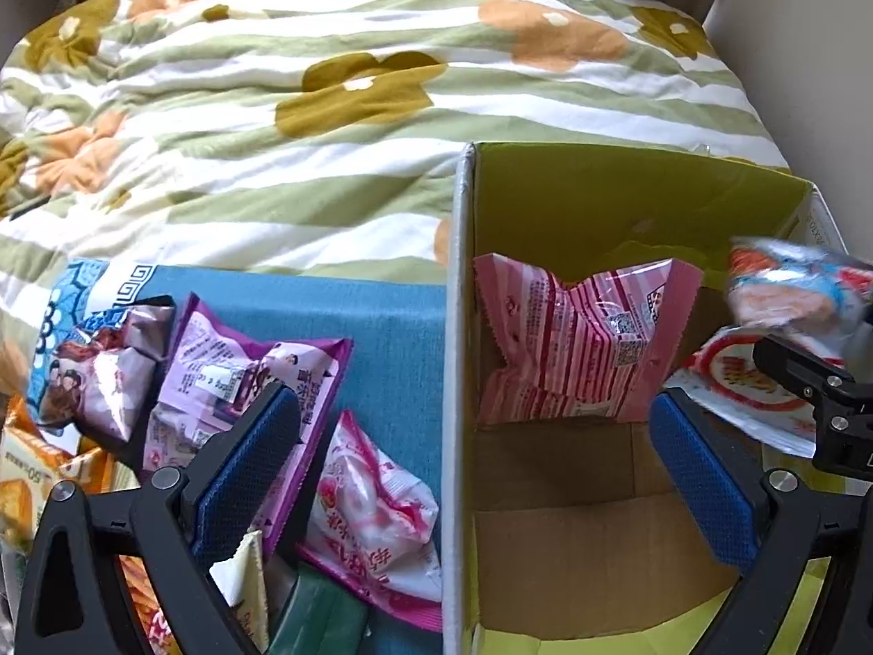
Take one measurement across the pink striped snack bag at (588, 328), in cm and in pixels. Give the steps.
Physical span ≈ 8.0 cm
Endpoints: (588, 278), (590, 417)
Apparent span = √((590 - 588)² + (417 - 278)²) = 139 px
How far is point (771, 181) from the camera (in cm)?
24.5
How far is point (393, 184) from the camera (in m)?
0.58
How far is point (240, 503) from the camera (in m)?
0.08
